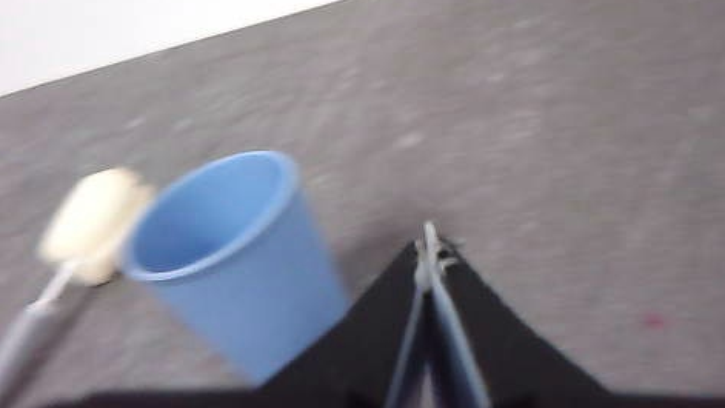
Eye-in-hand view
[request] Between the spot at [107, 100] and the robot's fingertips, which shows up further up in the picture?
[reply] the spot at [107, 100]
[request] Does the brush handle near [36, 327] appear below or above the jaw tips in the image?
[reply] below
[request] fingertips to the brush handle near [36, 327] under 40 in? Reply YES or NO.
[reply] YES
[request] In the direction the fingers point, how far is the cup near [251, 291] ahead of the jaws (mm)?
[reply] 128
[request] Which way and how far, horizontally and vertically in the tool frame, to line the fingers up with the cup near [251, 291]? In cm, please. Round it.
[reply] left: 7, then down: 10
